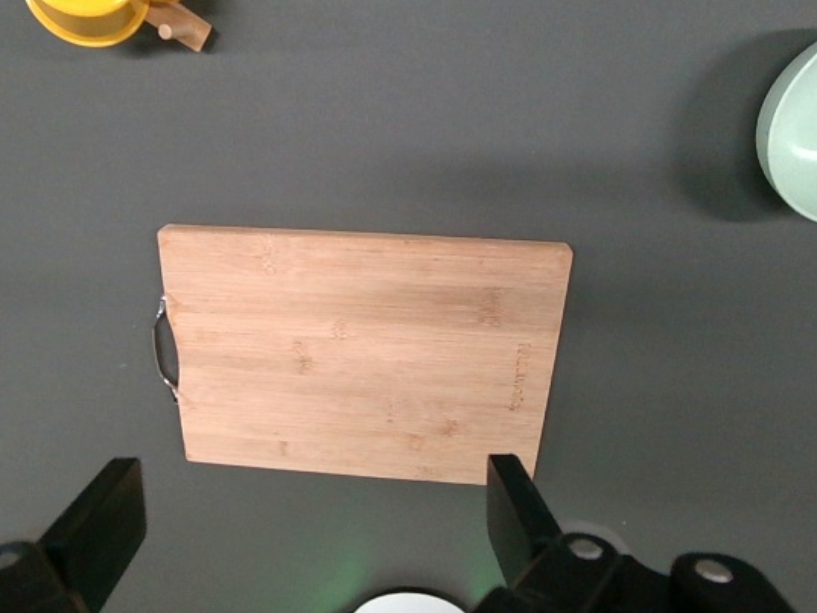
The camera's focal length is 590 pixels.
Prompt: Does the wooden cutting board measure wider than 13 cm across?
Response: yes

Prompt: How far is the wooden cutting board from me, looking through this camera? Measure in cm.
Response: 50.4 cm

